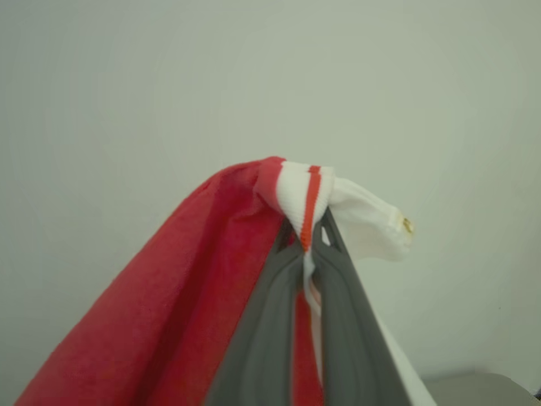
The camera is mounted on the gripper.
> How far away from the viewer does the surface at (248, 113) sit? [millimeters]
Approx. 311 mm.
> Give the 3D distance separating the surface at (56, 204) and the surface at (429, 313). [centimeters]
Approx. 64.0 cm.
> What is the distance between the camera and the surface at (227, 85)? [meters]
Approx. 0.296 m.
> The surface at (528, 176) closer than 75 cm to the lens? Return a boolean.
True
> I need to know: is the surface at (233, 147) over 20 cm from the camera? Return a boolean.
True
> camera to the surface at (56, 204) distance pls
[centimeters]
Approx. 31.8 cm.
